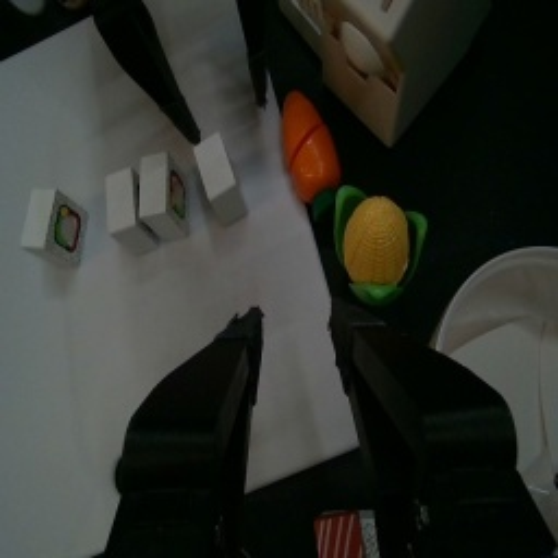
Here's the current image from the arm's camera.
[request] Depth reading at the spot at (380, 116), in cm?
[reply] 25.2
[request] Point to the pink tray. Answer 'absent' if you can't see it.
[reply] absent
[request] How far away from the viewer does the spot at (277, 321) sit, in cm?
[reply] 25.6
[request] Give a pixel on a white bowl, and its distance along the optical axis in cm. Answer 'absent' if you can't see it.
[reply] (513, 328), 20.7 cm
